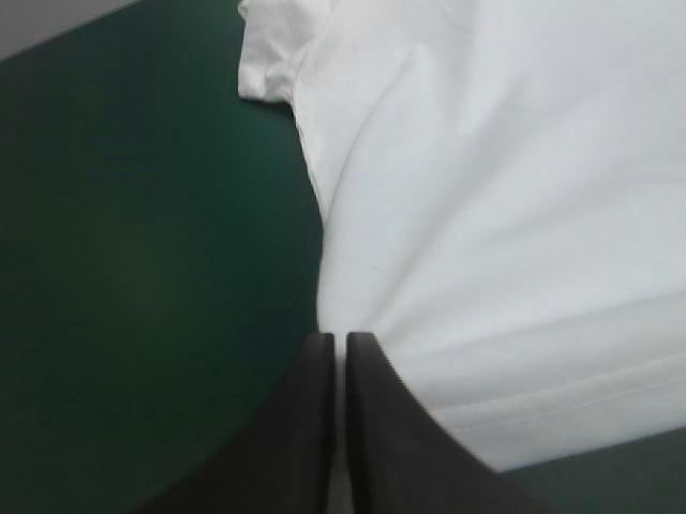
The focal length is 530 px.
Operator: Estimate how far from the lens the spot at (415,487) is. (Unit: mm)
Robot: 63 mm
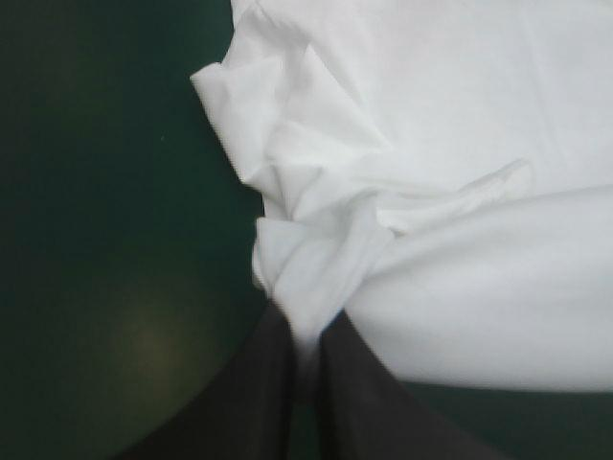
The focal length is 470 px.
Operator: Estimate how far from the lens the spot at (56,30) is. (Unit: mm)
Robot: 268 mm
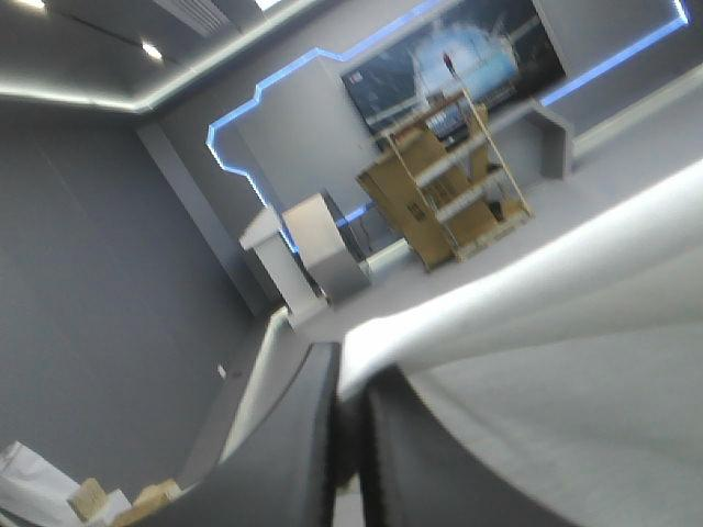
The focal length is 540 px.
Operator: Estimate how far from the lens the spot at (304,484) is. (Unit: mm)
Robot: 69 mm
